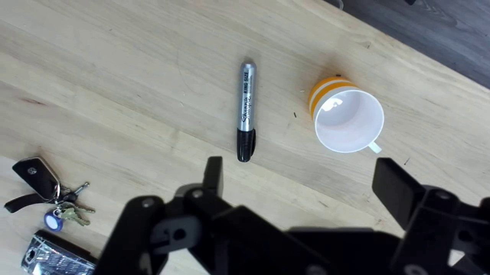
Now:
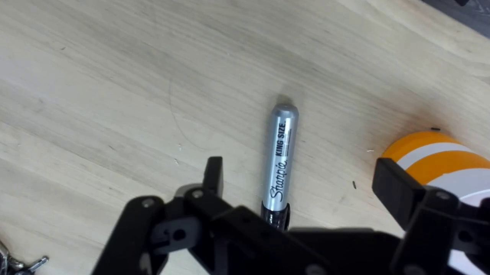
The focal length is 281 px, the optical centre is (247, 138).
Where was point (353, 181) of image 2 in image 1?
[294, 113]
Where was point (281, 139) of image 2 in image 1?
[246, 82]
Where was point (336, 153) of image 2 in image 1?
[282, 93]
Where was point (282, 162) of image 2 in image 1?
[248, 97]
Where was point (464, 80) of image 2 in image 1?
[350, 44]
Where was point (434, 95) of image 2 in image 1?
[334, 54]
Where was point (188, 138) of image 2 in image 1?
[189, 87]
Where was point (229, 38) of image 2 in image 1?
[214, 21]
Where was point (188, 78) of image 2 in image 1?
[189, 47]
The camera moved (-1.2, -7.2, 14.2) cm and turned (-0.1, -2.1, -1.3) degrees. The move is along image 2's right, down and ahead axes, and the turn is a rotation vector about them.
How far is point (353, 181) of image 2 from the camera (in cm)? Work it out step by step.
Same point in image 1: (294, 113)
Lens distortion: small
Without the rotation = (294, 113) rotated by (0.1, 2.1, 1.3) degrees = (305, 114)
Disparity in y = 114 - 181 = -67 px
Pixels from centre = 114 - 138 = -24 px
Depth = (focal length × move down - pixels from centre × move ahead) / disparity = (281 × (-7.2) - (-24) × 14.2) / (-67) = (-2023.2 - (-340.8)) / (-67) = -1682.4 / (-67) = 25.1 cm
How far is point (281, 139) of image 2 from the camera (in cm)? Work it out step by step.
Same point in image 1: (246, 82)
Lens distortion: small
Without the rotation = (246, 82) rotated by (0.1, 2.1, 1.3) degrees = (258, 82)
Disparity in y = 82 - 139 = -57 px
Pixels from centre = 82 - 138 = -56 px
Depth = (focal length × move down - pixels from centre × move ahead) / disparity = (281 × (-7.2) - (-56) × 14.2) / (-57) = (-2023.2 - (-795.2)) / (-57) = -1228 / (-57) = 21.5 cm
